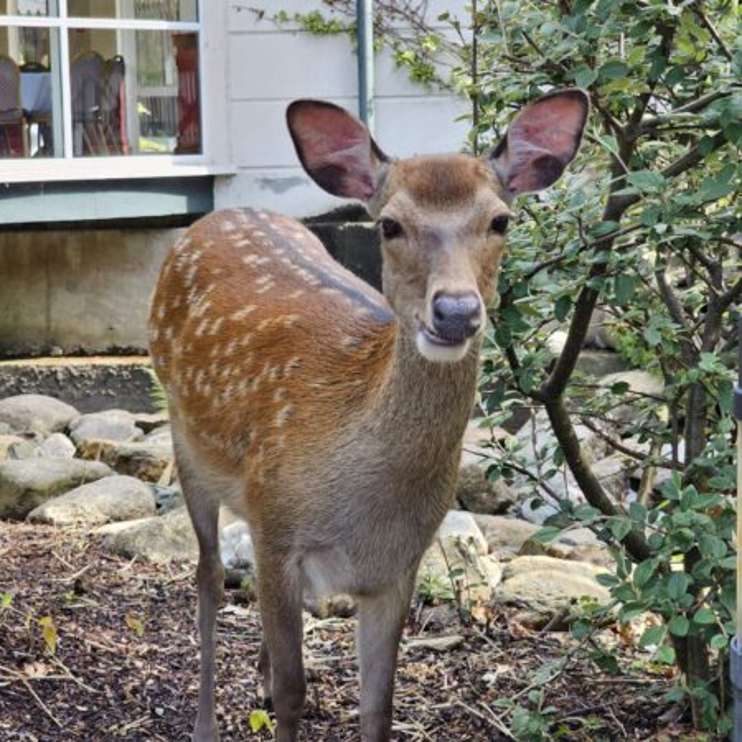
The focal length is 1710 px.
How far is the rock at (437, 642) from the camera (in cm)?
562.5
